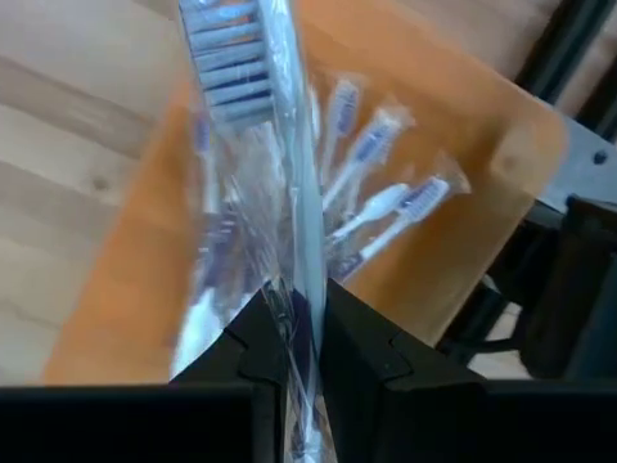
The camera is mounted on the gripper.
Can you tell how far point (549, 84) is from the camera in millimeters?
262 millimetres
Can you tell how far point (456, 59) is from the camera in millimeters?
261 millimetres
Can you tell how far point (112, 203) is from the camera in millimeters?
245 millimetres
